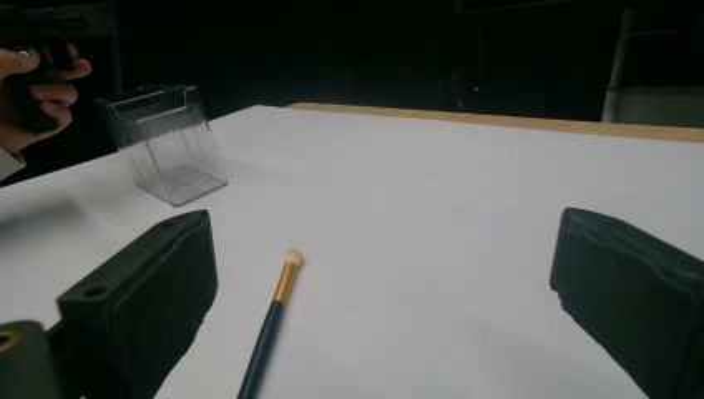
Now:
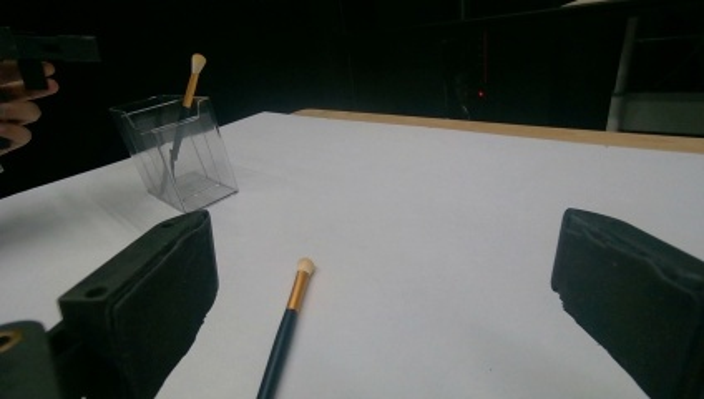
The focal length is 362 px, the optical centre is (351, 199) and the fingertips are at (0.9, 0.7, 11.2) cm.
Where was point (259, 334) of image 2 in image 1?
[245, 329]
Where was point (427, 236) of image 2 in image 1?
[421, 229]
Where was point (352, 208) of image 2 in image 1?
[344, 200]
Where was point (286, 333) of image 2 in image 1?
[271, 325]
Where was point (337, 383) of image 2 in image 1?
[324, 376]
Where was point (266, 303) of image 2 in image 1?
[253, 296]
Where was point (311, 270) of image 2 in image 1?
[299, 261]
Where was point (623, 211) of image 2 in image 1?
[621, 201]
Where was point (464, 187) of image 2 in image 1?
[458, 178]
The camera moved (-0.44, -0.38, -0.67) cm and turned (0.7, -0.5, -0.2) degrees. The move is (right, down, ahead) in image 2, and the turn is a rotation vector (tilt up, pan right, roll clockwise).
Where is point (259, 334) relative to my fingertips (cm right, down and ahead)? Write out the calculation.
Same point in image 1: (245, 329)
Lens distortion: small
With the camera's turn undone = (245, 329) rotated by (-0.7, 0.5, 0.2) degrees = (247, 333)
Disparity in x = 247 - 259 = -12 px
Pixels from centre = 247 - 351 = -104 px
Depth = (focal length * move right - pixels from centre * move ahead) / disparity = (362 * (-0.44) - (-104) * (-0.67)) / (-12) = (-159.28 - 69.68) / (-12) = -228.96 / (-12) = 19.1 cm
Right of the camera = (x - centre x) * depth / focal length = (259 - 351) * 19.1 / 362 = -4.9 cm
Down from the camera = (y - centre y) * depth / focal length = (334 - 199) * 19.1 / 362 = 7.1 cm
From the fingertips = (right, down, depth) - fingertips = (-4.9, 7.1, 19.1) - (0.9, 0.7, 11.2) = (-5.8, 6.4, 7.9) cm
Between the fingers? no
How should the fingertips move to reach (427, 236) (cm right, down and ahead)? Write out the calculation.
Same point in image 1: (421, 229)
Lens distortion: small
With the camera's turn undone = (421, 229) rotated by (-0.7, 0.5, 0.2) degrees = (424, 234)
Disparity in x = 424 - 427 = -3 px, too small to triangulate
Depth by eye ~ 25.9 cm
Right of the camera = (x - centre x) * depth / focal length = (427 - 351) * 25.9 / 362 = 5.4 cm
Down from the camera = (y - centre y) * depth / focal length = (236 - 199) * 25.9 / 362 = 2.6 cm
From the fingertips = (right, down, depth) - fingertips = (5.4, 2.6, 25.9) - (0.9, 0.7, 11.2) = (4.5, 1.9, 14.7) cm
Between the fingers? no
